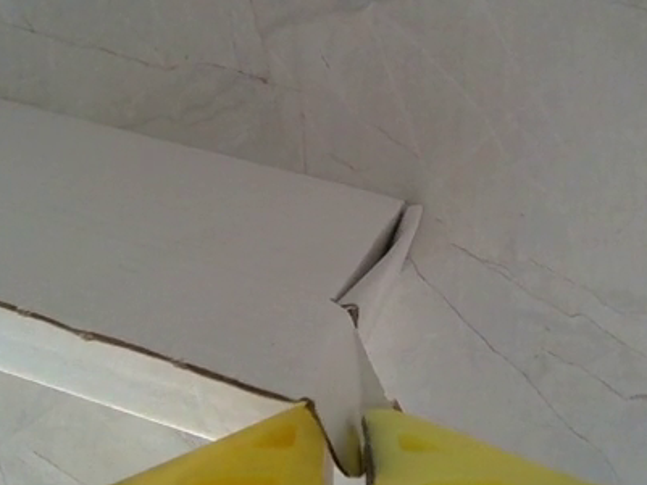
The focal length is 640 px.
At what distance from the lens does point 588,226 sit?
213 mm

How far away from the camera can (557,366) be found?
0.224 metres

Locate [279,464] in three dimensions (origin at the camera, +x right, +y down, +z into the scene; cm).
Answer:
(-0.5, 2.6, 7.5)

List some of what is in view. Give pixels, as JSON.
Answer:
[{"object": "box", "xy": [105, 216]}]

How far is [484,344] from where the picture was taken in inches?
8.97

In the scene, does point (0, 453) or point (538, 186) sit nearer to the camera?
point (538, 186)

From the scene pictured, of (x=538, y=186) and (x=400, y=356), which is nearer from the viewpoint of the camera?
(x=538, y=186)

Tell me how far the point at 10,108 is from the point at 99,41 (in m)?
0.044

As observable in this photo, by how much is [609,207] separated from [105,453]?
0.720 feet

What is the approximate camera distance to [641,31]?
19.8 centimetres

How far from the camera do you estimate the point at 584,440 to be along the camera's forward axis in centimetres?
22.7

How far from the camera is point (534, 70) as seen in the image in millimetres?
207

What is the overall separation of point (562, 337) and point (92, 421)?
7.45 inches

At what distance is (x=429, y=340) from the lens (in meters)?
0.232

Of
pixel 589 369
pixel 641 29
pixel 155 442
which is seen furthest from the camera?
pixel 155 442

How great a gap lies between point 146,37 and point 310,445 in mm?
196

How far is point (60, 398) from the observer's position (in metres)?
0.270

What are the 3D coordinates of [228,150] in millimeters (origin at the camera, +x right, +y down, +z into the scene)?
(-35, -34, 235)
